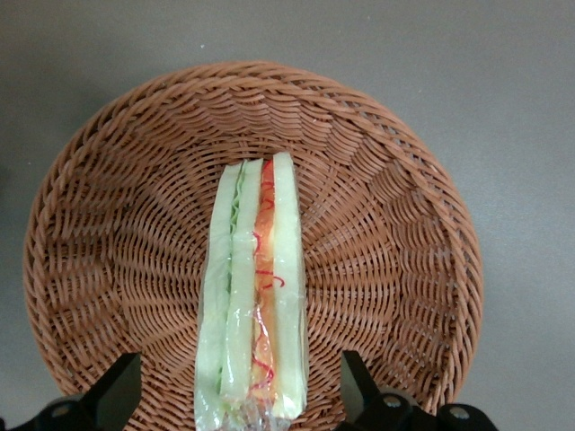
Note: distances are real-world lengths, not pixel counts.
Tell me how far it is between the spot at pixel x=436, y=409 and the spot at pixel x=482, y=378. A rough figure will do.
8 cm
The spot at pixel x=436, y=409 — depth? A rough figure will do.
22 cm
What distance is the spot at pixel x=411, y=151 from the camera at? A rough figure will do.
19 cm
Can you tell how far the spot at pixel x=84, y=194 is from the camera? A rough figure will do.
23 cm
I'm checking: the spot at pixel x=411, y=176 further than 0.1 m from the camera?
yes
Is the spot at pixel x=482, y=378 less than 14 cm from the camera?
no
